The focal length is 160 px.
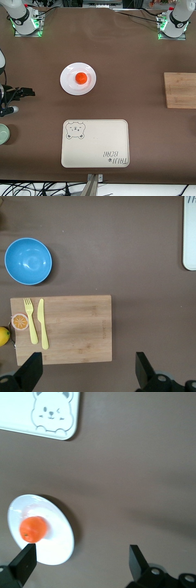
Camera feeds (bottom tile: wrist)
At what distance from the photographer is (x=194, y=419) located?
273 millimetres

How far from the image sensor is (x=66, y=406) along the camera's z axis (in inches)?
13.47

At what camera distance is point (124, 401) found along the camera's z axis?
302 millimetres

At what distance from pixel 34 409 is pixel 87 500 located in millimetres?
253

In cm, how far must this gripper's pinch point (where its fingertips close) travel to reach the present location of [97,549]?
28.5

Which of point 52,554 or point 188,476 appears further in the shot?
point 52,554

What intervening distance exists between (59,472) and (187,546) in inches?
13.31

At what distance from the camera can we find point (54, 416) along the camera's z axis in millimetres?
359

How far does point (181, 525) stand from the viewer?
0.332 meters

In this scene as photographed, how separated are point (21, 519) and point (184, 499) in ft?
1.443

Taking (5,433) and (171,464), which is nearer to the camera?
(171,464)

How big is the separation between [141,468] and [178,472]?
71 mm

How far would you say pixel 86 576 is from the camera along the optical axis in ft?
1.553

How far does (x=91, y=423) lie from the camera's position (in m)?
0.336

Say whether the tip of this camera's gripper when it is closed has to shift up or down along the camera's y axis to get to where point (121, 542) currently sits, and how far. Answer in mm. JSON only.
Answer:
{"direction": "down", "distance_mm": 71}

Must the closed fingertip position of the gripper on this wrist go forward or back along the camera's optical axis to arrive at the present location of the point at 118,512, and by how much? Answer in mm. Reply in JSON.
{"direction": "forward", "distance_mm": 211}

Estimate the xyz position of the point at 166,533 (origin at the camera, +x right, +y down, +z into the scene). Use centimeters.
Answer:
(15.0, 9.6, 34.8)

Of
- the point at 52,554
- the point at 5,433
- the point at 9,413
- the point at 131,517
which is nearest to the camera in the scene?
the point at 131,517

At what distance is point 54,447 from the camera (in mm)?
383

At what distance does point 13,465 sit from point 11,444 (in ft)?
0.195

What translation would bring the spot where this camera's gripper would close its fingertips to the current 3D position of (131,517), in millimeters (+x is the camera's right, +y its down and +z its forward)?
(91, 2, 203)

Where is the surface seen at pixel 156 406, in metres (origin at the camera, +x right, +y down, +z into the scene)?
(0.105, -0.152, 0.287)

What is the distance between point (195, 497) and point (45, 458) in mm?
351

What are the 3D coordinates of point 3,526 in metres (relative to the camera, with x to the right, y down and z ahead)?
(-0.336, 0.128, 0.546)

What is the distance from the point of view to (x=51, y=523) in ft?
1.488

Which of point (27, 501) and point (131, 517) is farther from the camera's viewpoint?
point (27, 501)

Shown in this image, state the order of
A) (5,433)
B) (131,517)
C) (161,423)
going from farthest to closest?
(5,433) → (131,517) → (161,423)
